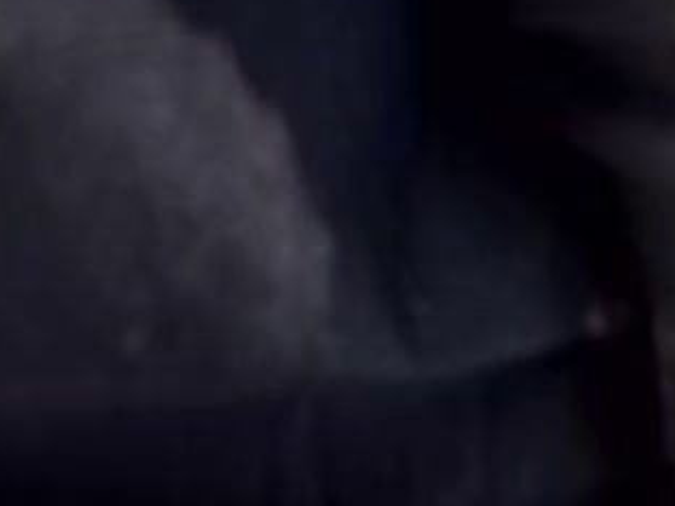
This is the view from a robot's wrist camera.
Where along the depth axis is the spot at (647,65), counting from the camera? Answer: Around 5.9 cm
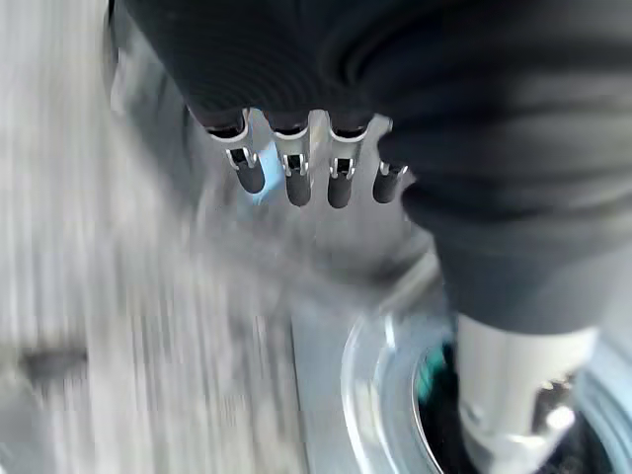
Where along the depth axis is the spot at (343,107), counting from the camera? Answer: Around 7.9 cm
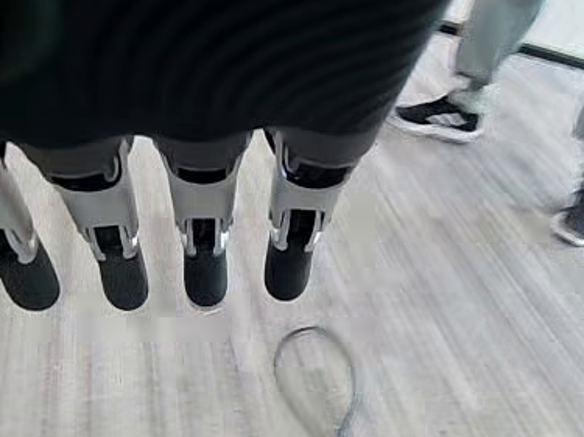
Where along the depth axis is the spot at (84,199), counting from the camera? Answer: Around 11.1 cm
